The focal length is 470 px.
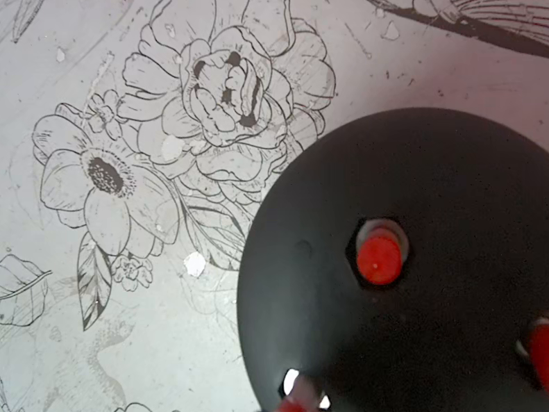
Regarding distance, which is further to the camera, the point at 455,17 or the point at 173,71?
the point at 173,71

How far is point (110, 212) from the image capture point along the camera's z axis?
0.257 metres

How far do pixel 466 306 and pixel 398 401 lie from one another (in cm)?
2.4

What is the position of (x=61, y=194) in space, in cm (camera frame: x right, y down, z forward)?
(-11.8, -0.7, 26.3)

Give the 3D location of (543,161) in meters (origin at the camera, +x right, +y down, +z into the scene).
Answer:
(0.070, -0.011, 0.120)

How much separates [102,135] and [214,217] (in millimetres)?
74

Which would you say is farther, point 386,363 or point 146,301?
point 146,301

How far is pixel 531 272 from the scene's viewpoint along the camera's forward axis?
0.105m

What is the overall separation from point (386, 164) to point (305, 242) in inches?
1.08

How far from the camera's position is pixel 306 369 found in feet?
0.372

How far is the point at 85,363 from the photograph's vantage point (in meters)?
0.274

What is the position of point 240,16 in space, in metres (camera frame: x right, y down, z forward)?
(-0.016, -0.086, 0.222)

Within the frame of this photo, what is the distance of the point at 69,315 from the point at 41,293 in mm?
21

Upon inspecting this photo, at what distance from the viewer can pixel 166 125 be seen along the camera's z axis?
0.240 meters

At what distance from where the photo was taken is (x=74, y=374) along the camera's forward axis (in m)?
0.278

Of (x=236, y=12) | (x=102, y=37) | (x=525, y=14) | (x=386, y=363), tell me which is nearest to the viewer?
(x=386, y=363)

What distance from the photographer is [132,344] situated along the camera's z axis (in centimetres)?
26.4

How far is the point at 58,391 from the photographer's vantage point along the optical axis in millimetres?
282

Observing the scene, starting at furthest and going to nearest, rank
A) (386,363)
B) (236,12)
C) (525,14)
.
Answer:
(236,12), (525,14), (386,363)

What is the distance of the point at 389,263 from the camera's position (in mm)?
99

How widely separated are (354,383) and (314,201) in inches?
1.63

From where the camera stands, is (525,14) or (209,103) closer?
(525,14)
